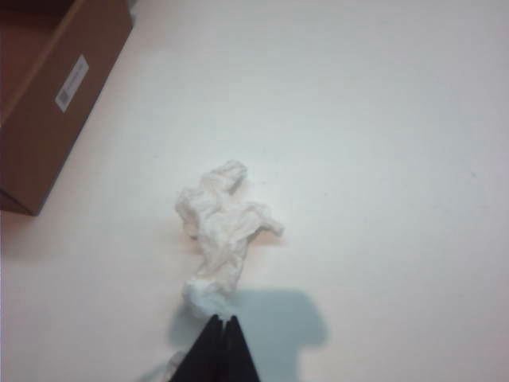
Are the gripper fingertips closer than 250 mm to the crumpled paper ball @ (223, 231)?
Yes
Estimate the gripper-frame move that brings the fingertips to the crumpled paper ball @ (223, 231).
14 mm to the left, then 45 mm down, then 100 mm forward
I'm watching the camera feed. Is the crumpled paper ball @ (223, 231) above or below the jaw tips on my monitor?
Above
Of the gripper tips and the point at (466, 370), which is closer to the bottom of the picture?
The point at (466, 370)
